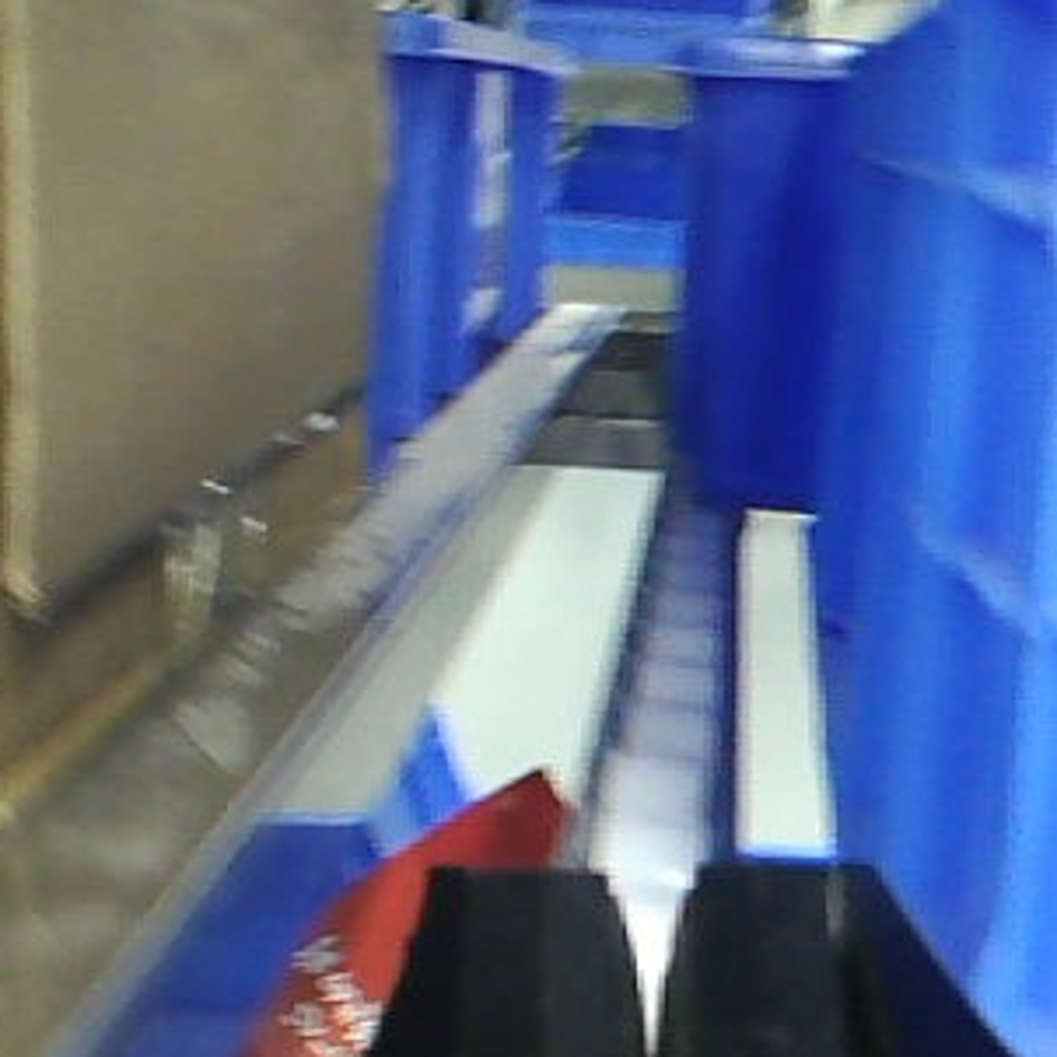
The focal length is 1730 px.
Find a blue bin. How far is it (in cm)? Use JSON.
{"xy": [474, 89], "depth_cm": 70.7}
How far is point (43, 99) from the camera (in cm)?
31.0
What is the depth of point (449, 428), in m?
0.65
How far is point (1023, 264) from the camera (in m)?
0.23
